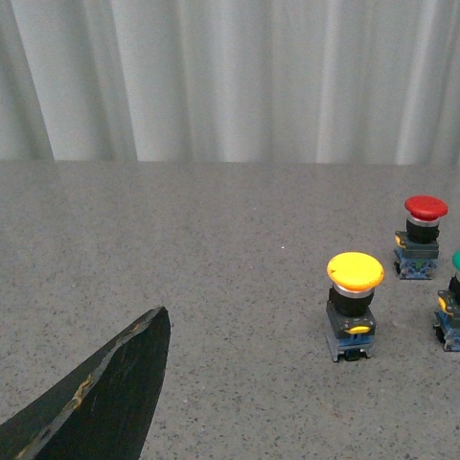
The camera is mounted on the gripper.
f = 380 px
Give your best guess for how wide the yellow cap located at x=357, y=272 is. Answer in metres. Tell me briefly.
The width across the yellow cap located at x=357, y=272 works out to 0.038 m.

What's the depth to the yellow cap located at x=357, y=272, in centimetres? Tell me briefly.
The yellow cap located at x=357, y=272 has a depth from the camera of 25.9 cm.

